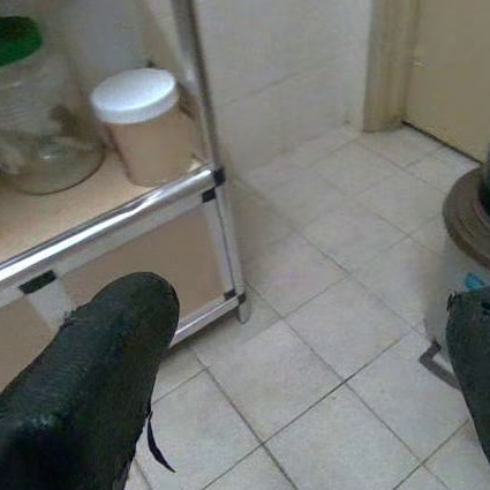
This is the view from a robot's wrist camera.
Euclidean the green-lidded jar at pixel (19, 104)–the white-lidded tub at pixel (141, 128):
15 centimetres
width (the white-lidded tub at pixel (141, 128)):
10 centimetres
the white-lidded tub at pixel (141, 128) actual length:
16 centimetres
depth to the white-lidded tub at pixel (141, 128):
61 centimetres
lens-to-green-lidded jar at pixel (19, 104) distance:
59 centimetres
